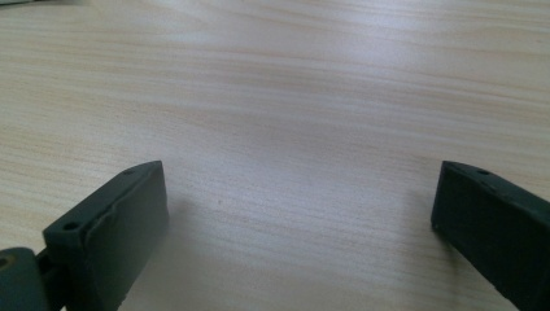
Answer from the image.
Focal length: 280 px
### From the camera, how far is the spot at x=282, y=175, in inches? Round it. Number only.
4

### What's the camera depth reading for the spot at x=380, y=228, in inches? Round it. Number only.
4

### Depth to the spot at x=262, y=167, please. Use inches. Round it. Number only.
4

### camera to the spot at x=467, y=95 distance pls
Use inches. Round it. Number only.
5

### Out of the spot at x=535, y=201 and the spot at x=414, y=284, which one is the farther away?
spot at x=414, y=284

